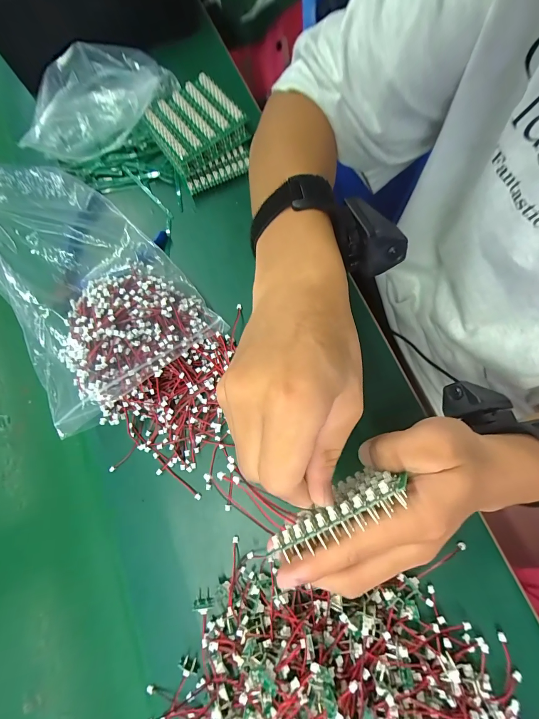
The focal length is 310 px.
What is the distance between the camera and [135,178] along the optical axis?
0.36m

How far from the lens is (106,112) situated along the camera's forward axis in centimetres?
36.4

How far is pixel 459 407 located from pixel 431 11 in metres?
0.26

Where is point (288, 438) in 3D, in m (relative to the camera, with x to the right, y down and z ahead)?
(0.008, 0.032, 0.123)

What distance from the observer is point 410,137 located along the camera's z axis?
0.860ft

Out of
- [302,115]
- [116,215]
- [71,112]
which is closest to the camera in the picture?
[302,115]

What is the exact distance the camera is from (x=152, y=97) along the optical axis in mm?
350

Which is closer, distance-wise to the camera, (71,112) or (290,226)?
(290,226)

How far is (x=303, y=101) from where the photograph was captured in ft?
0.78

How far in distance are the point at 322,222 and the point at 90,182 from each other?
329 mm

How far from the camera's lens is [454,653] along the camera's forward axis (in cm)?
22.5

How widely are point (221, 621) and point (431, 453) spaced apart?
0.727 feet

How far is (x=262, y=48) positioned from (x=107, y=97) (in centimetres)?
89.3

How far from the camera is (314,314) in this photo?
14.9cm

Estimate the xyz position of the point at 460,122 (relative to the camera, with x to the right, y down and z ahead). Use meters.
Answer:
(0.138, -0.172, 0.224)

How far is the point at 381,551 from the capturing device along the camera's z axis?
15.8 centimetres

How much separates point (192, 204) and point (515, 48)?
28.2 centimetres

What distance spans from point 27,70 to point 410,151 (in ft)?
1.46

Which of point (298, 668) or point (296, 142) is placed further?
point (296, 142)

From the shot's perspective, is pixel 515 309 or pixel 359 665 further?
pixel 515 309

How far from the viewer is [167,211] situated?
0.34 meters

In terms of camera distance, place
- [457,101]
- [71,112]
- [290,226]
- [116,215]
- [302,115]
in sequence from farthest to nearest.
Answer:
[71,112] → [116,215] → [302,115] → [457,101] → [290,226]

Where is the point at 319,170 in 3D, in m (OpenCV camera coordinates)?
(0.048, -0.181, 0.297)
